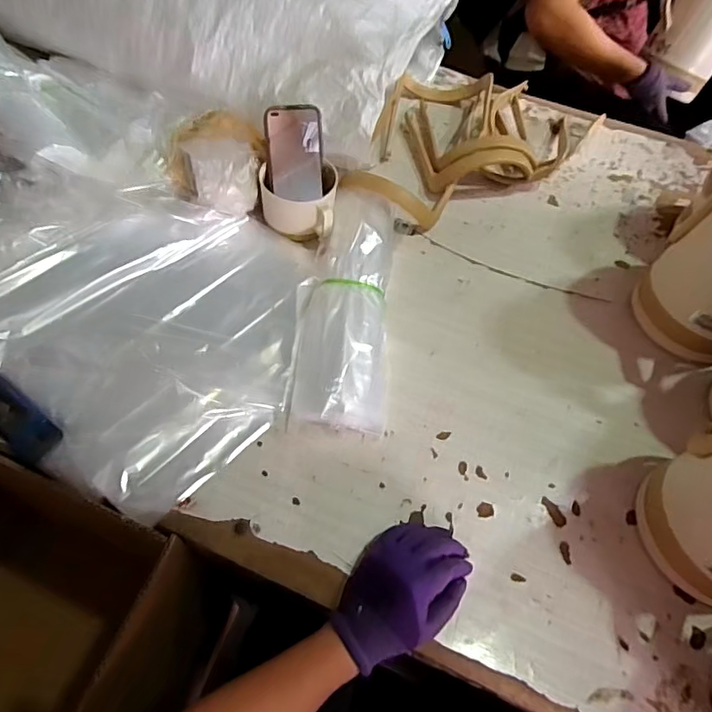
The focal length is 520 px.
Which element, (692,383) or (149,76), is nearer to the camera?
(692,383)

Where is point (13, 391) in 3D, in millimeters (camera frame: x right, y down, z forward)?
(-386, 40, 562)

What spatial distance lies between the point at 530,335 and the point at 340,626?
0.445 m

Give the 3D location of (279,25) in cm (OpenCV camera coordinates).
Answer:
(-11.3, -48.1, 75.5)

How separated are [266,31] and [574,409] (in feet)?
2.236

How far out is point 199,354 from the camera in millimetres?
618

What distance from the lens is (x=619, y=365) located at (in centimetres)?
71.4

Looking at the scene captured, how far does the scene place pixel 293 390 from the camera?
2.027 ft

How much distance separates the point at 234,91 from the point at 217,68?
4.2cm

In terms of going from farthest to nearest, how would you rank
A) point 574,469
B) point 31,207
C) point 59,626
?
1. point 59,626
2. point 31,207
3. point 574,469

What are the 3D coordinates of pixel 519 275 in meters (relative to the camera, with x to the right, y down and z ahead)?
(0.238, -0.118, 0.774)

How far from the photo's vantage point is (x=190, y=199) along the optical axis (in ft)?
2.325

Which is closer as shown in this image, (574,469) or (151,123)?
(574,469)

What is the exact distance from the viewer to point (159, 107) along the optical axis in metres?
0.717

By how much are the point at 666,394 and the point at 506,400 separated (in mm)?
218

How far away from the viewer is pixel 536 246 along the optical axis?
0.809 meters

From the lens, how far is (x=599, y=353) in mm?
720

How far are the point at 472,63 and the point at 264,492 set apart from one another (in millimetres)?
1418

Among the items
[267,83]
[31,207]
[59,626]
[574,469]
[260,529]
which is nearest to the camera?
[260,529]

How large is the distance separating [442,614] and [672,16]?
130.3 cm

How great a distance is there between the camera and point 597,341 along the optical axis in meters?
0.730

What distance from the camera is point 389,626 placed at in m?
0.471

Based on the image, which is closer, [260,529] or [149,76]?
[260,529]
